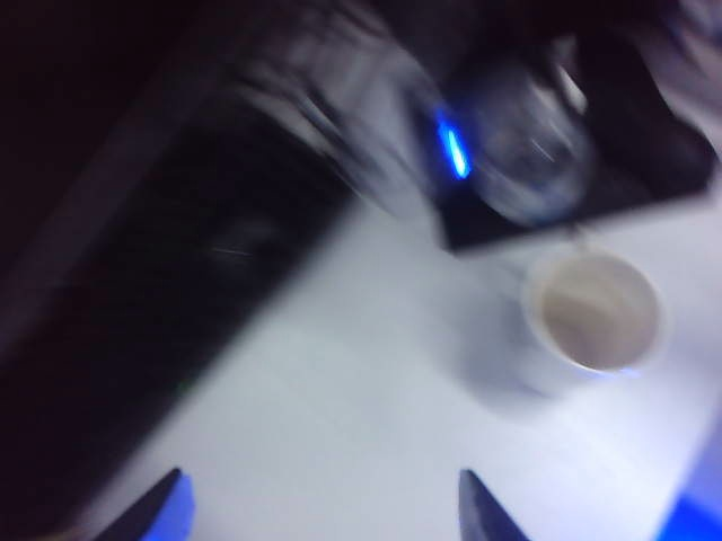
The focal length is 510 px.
Prompt: How far sideways must you move the gripper to be aligned with the white ceramic cup? Reply in plain English.
Response: 18.2 cm to the right or so.

Prompt: How far ahead of your fingertips is the white ceramic cup, counting only the way the gripper faces? Reply in plain English.
Response: Still 23.0 cm.

